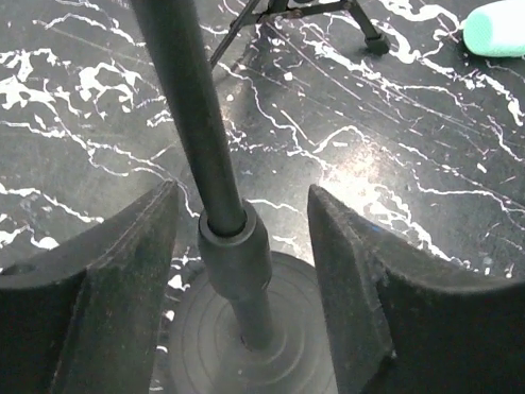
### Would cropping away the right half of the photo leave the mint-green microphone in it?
no

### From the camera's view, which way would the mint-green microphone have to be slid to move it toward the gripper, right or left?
left

